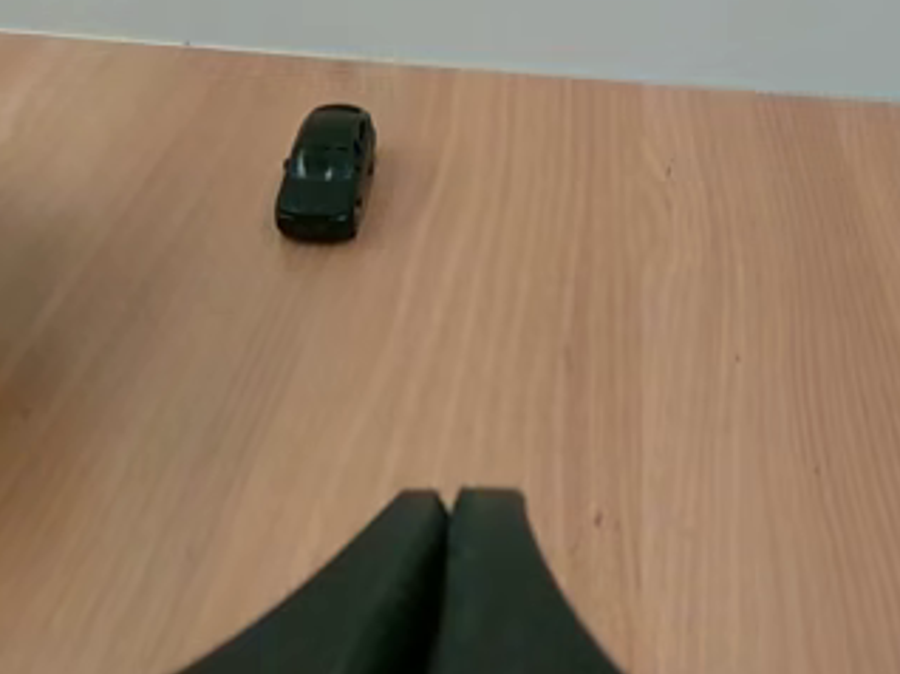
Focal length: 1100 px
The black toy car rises 2.1 cm from the work surface.
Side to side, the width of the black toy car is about 3.0 cm.
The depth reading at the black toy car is 37.9 cm.
